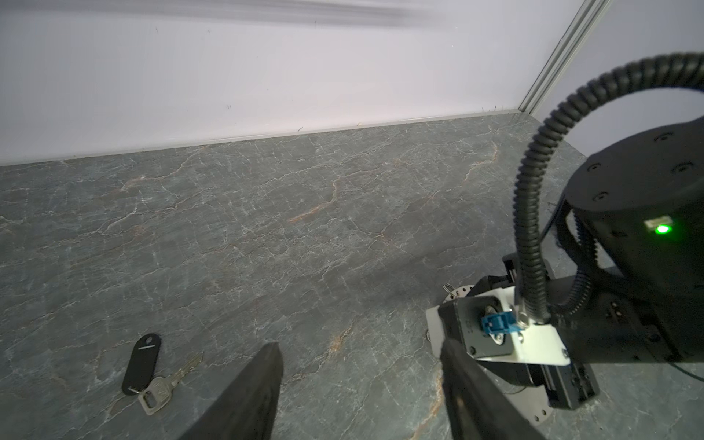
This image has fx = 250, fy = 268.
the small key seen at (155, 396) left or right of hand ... left
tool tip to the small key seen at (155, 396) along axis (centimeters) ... 7
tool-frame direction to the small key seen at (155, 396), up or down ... down
